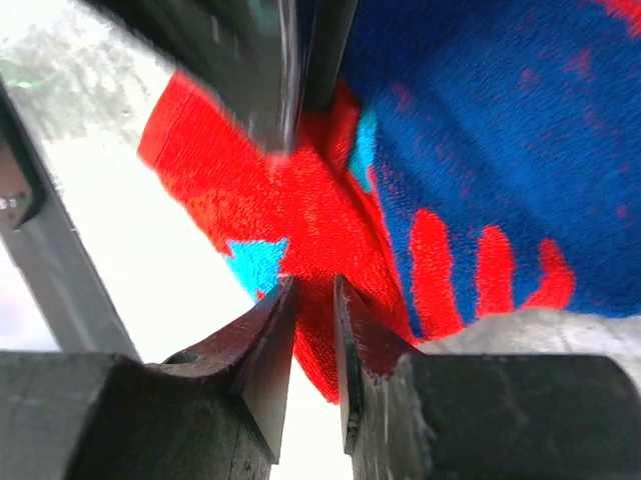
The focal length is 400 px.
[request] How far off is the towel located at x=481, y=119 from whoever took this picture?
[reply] Approximately 11.2 centimetres
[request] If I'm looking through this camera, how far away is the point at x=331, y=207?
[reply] Approximately 13.3 centimetres
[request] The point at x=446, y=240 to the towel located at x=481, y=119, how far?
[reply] Approximately 3.6 centimetres
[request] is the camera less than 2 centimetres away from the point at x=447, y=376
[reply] No
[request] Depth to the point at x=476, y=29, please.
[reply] Approximately 11.0 centimetres
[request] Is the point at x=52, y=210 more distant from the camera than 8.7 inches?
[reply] Yes
